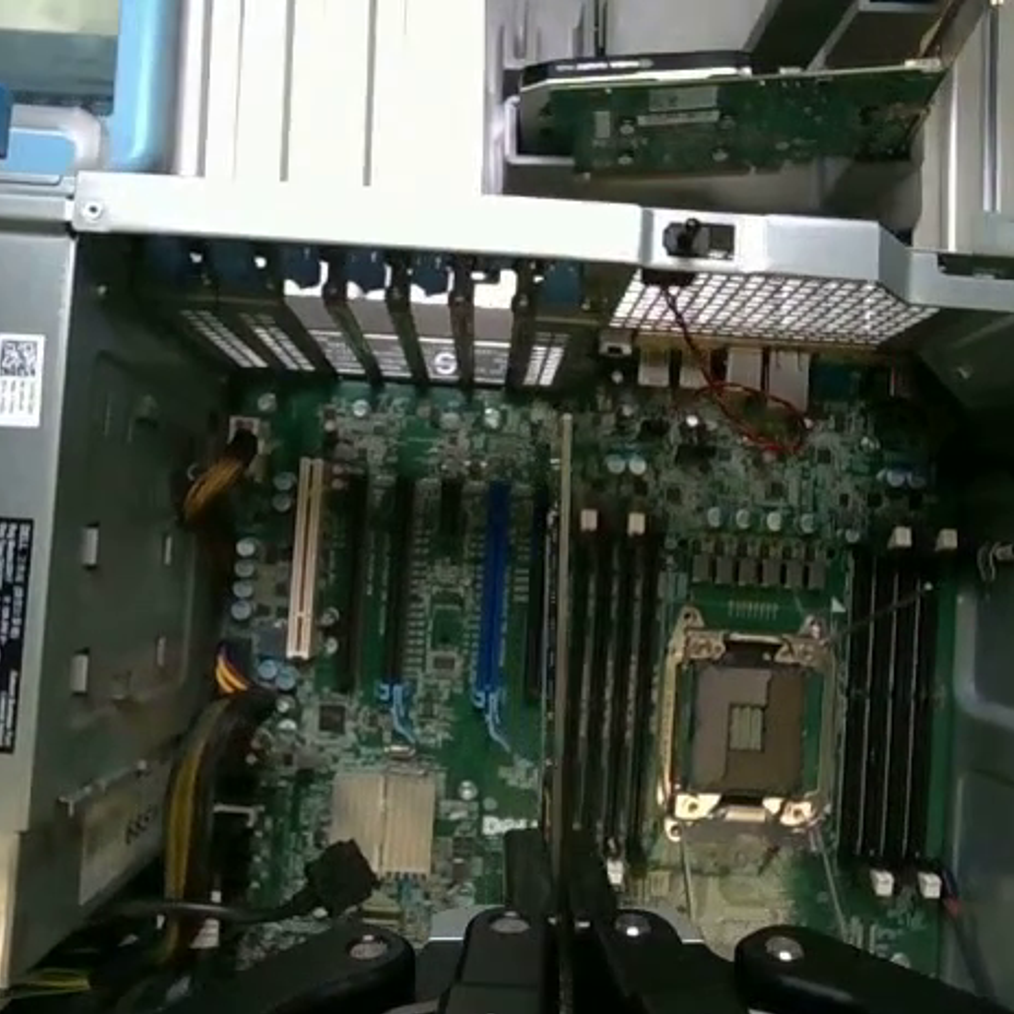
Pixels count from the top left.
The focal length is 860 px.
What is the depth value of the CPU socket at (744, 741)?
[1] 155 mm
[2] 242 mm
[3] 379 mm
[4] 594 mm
3
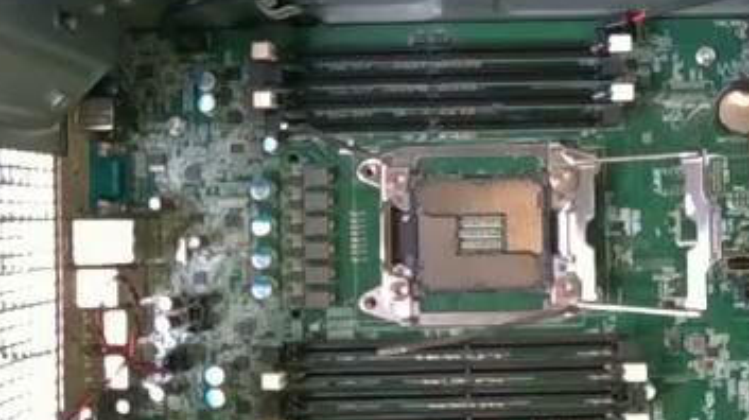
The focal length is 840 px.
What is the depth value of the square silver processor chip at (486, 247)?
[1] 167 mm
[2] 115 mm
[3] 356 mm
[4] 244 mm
3
